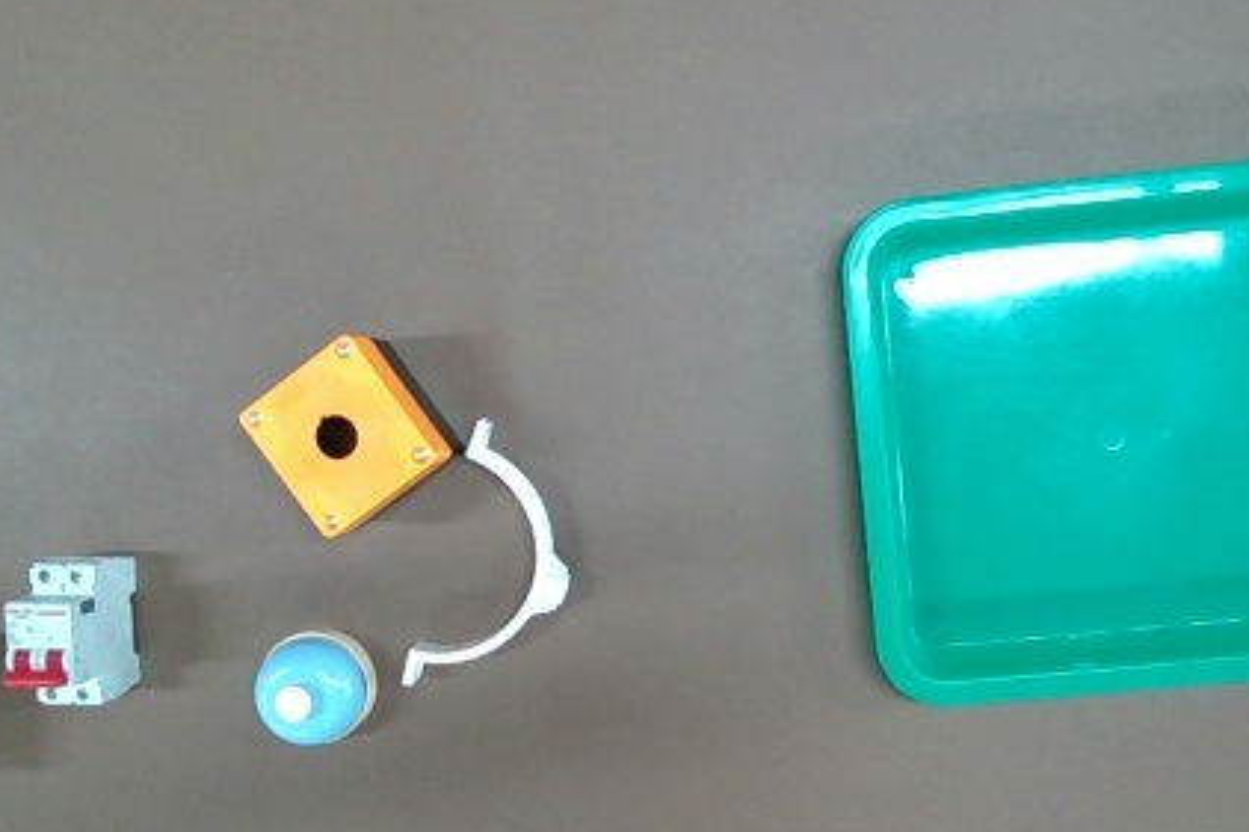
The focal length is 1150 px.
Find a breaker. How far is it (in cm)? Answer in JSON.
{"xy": [69, 632], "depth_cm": 58.9}
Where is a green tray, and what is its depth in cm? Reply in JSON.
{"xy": [1188, 418], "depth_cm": 60.6}
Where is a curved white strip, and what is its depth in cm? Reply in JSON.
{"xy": [549, 587], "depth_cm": 61.8}
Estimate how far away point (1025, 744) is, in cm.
62.9
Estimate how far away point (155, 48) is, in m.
0.621
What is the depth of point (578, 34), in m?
0.606
